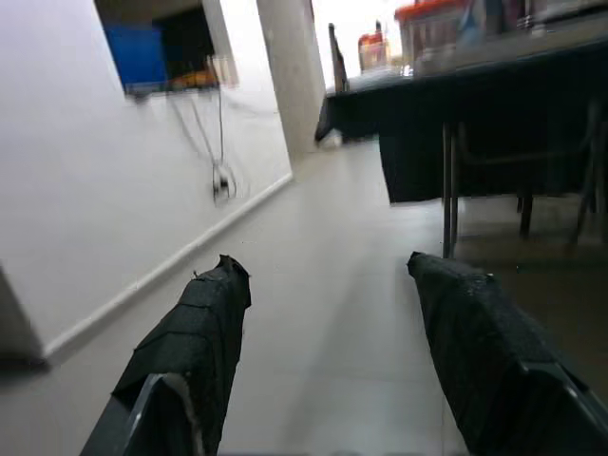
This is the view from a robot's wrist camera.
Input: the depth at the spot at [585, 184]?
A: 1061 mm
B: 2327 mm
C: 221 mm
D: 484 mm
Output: A: 1061 mm
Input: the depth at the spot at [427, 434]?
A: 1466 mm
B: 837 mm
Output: B: 837 mm
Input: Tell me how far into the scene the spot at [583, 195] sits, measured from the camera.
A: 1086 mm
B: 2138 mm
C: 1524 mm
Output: A: 1086 mm
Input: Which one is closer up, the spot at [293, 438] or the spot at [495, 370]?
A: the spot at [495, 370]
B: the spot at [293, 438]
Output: A: the spot at [495, 370]
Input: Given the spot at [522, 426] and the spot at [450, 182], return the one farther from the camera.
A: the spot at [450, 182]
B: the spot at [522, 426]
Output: A: the spot at [450, 182]
